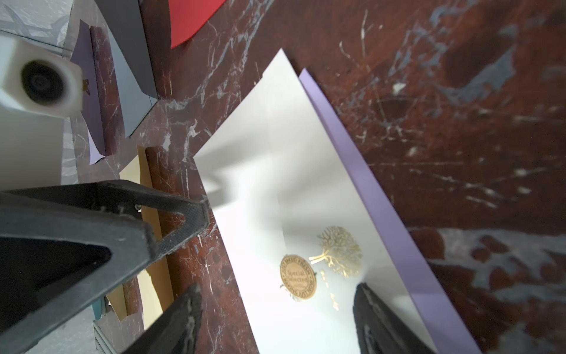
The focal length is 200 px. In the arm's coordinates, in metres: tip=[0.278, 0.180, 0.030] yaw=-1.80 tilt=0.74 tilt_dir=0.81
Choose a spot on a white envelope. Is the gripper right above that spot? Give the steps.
White envelope: at (280, 188)
Going straight down, the gripper lands at: (305, 268)
Offset right in the picture ≈ -0.020 m
Offset up in the picture ≈ 0.042 m
Picture right, in the arm's axes = (cos(yaw), sin(yaw)) = (cos(-1.80), sin(-1.80)) = (-0.227, -0.974)
Picture up, in the arm's axes = (-sin(yaw), cos(yaw)) = (0.974, -0.227)
Move = offset right × picture right + offset up × picture up = -0.020 × (-0.227, -0.974) + 0.042 × (0.974, -0.227) = (0.045, 0.010) m
New position = tip + move = (0.278, 0.180) + (0.045, 0.010) = (0.323, 0.190) m
Distance to move = √(0.045² + 0.010²) = 0.046 m
Lined up (within 0.02 m)? 0.046 ≥ 0.02, so no
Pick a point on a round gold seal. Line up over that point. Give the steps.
Round gold seal: at (297, 273)
Going straight down, the gripper lands at: (305, 268)
Offset right in the picture ≈ -0.006 m
Offset up in the picture ≈ -0.005 m
Picture right, in the arm's axes = (cos(yaw), sin(yaw)) = (cos(-1.80), sin(-1.80)) = (-0.227, -0.974)
Picture up, in the arm's axes = (-sin(yaw), cos(yaw)) = (0.974, -0.227)
Move = offset right × picture right + offset up × picture up = -0.006 × (-0.227, -0.974) + (-0.005) × (0.974, -0.227) = (-0.004, 0.007) m
New position = tip + move = (0.278, 0.180) + (-0.004, 0.007) = (0.274, 0.187) m
Distance to move = √((-0.004)² + 0.007²) = 0.008 m
Lined up to begin with (within 0.02 m)? 0.008 < 0.02, so yes
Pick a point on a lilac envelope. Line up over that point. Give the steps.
Lilac envelope: at (447, 328)
Going straight down, the gripper lands at: (305, 268)
Offset right in the picture ≈ 0.062 m
Offset up in the picture ≈ -0.002 m
Picture right, in the arm's axes = (cos(yaw), sin(yaw)) = (cos(-1.80), sin(-1.80)) = (-0.227, -0.974)
Picture up, in the arm's axes = (-sin(yaw), cos(yaw)) = (0.974, -0.227)
Move = offset right × picture right + offset up × picture up = 0.062 × (-0.227, -0.974) + (-0.002) × (0.974, -0.227) = (-0.016, -0.060) m
New position = tip + move = (0.278, 0.180) + (-0.016, -0.060) = (0.262, 0.120) m
Distance to move = √((-0.016)² + (-0.060)²) = 0.062 m
Lined up to begin with (within 0.02 m)? 0.062 ≥ 0.02, so no
